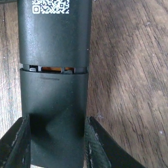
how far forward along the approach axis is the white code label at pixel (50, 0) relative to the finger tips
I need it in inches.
Approximately 0.5 in
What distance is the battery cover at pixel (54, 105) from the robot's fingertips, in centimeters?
Approximately 1.6 cm
